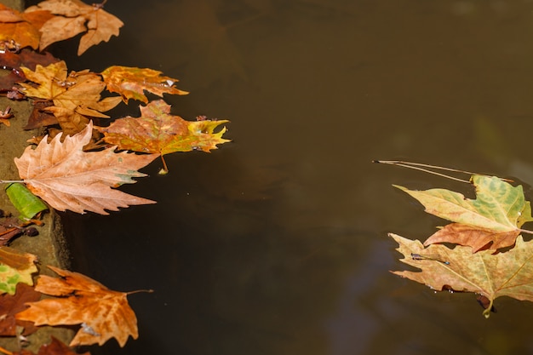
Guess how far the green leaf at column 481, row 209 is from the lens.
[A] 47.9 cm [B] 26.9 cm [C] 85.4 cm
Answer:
[C] 85.4 cm
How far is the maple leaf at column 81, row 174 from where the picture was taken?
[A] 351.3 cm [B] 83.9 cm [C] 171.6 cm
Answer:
[B] 83.9 cm
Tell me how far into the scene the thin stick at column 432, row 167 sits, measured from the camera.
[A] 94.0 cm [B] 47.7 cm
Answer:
[A] 94.0 cm
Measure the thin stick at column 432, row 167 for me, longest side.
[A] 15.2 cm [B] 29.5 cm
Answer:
[A] 15.2 cm
